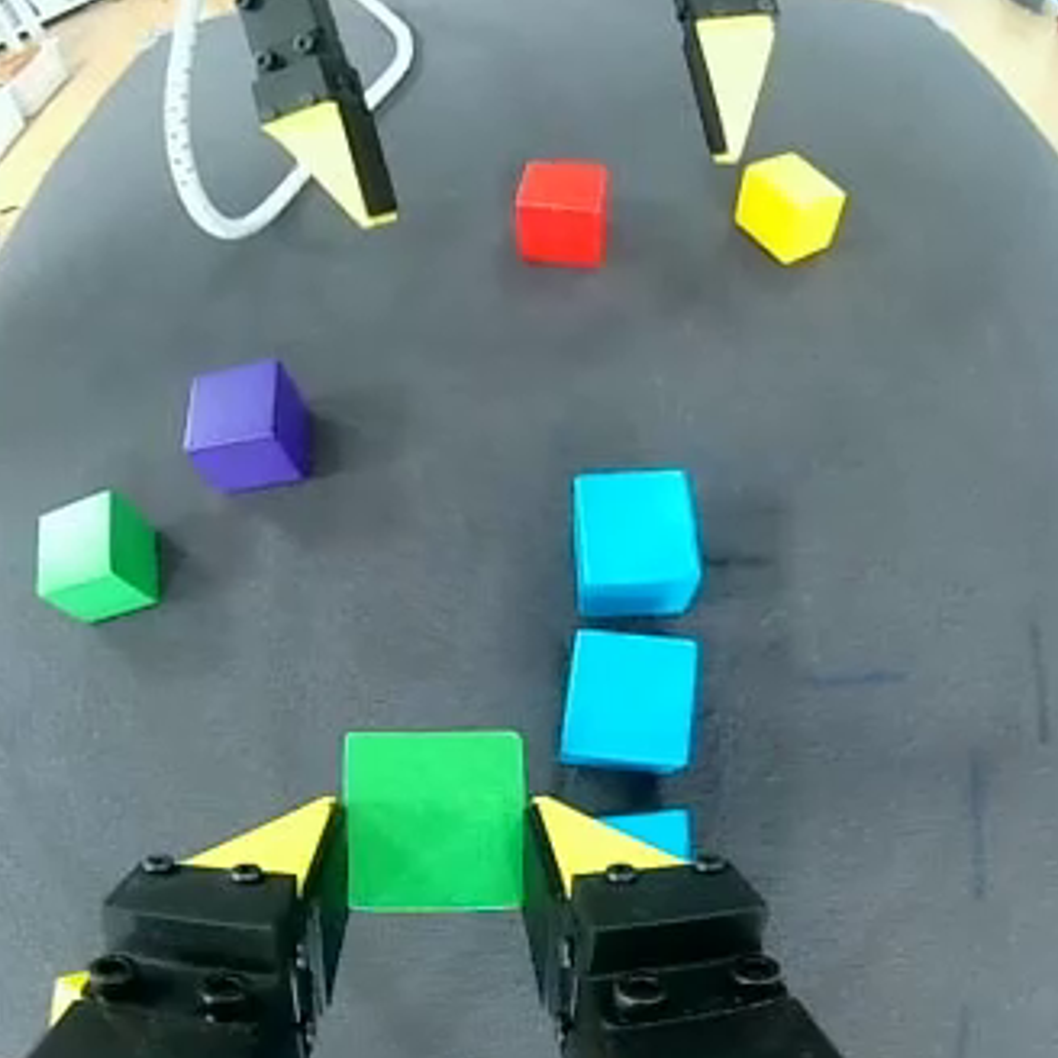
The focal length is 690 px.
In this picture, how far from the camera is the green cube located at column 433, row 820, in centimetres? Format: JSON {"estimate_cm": 9.7}
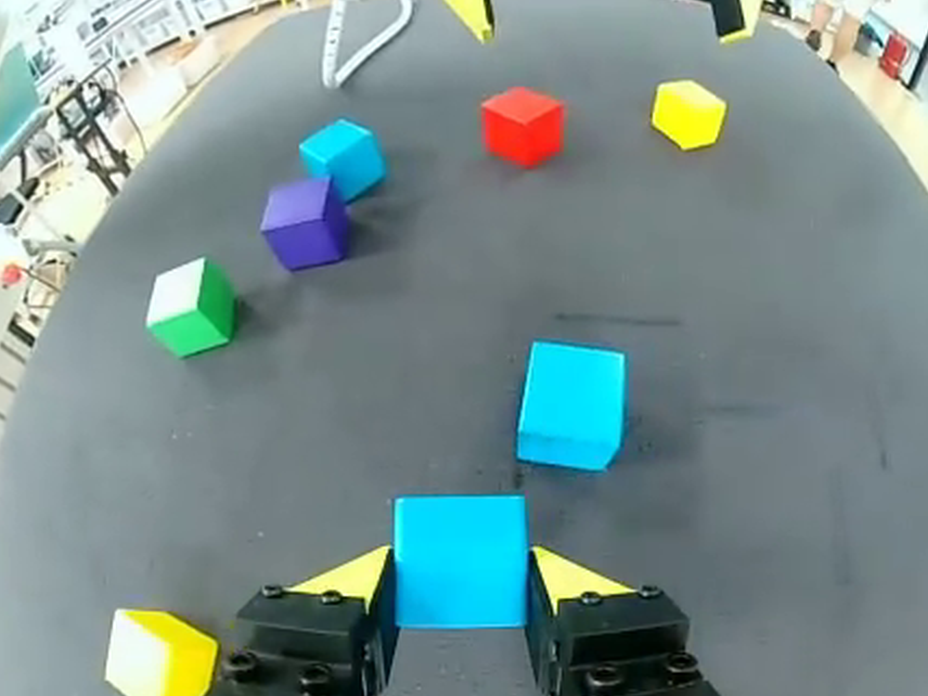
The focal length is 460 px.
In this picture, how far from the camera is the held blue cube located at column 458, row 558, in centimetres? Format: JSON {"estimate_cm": 9.4}
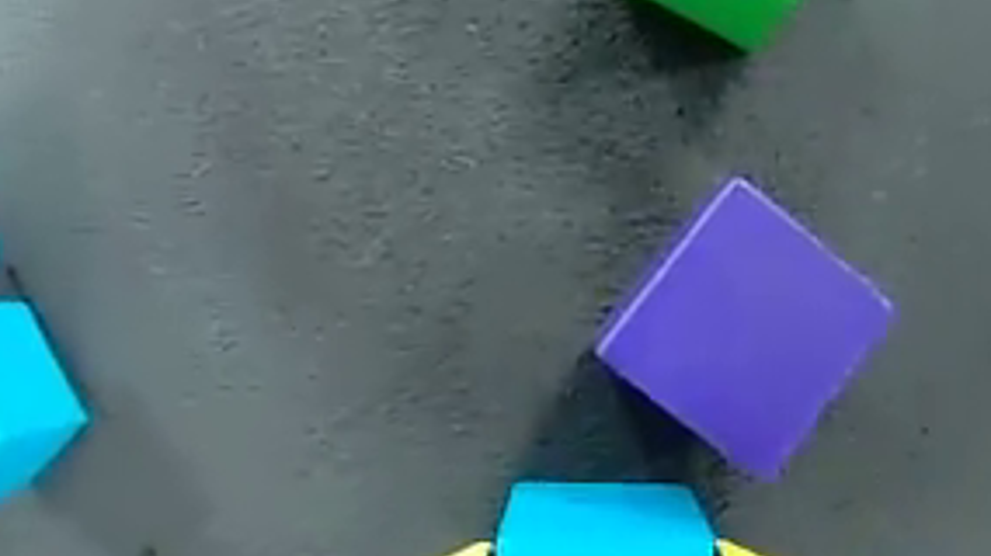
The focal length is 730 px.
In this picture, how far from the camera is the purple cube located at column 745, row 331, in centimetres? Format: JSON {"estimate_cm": 9.4}
